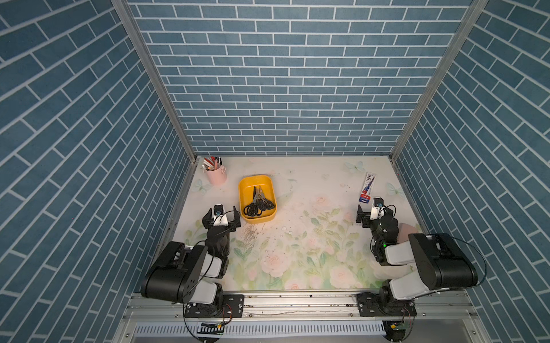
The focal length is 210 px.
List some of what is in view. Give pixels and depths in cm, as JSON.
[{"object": "pens in pink cup", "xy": [212, 163], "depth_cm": 106.3}, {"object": "pink pen holder cup", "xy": [216, 176], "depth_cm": 106.3}, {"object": "aluminium mounting rail", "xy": [442, 304], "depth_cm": 77.6}]
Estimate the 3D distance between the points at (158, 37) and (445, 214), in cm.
133.3
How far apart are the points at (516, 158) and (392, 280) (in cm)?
50.4
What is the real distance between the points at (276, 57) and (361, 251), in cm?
87.5
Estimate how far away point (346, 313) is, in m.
0.746
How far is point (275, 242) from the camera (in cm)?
90.5
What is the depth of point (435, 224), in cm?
93.7
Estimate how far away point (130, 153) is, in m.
0.765
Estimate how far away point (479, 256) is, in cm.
72.0
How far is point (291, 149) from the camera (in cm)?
124.5
